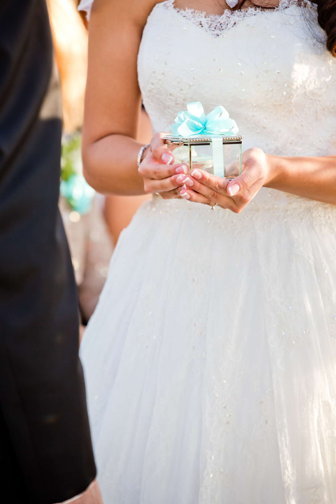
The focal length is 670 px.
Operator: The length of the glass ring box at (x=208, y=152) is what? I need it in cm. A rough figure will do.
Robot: 10 centimetres or so.
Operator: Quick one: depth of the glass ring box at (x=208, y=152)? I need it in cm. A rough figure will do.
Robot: That's 89 centimetres.
